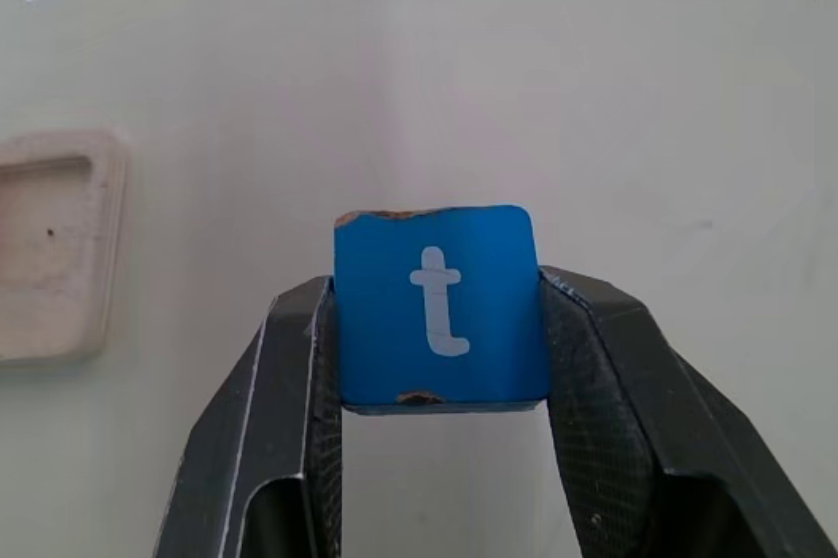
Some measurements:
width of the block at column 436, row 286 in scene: 1.2 inches
